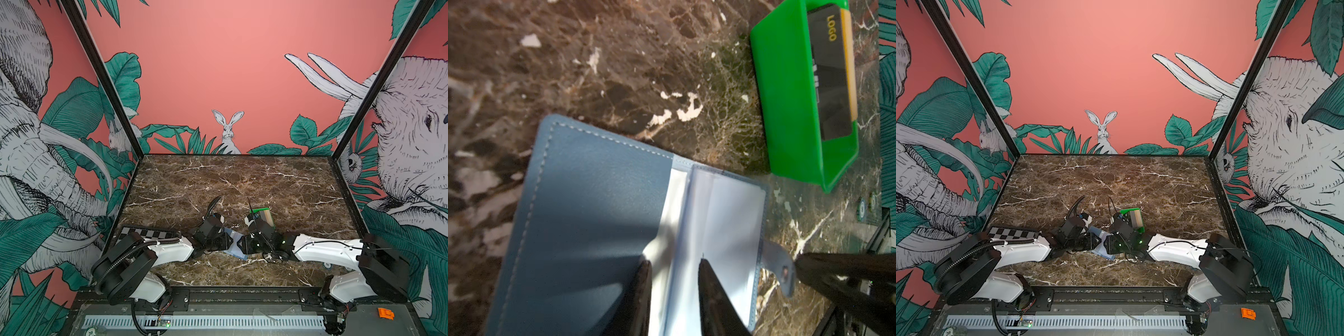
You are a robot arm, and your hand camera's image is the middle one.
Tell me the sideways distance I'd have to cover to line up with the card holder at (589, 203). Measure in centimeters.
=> Best guess: 3.4 cm left.
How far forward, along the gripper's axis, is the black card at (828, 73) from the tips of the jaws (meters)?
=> That'd be 0.088 m.
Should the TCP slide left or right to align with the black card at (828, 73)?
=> That's right.
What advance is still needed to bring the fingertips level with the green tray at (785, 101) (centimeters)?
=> The green tray at (785, 101) is 7.8 cm ahead.
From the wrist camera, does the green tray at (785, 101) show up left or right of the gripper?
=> Right, that's it.
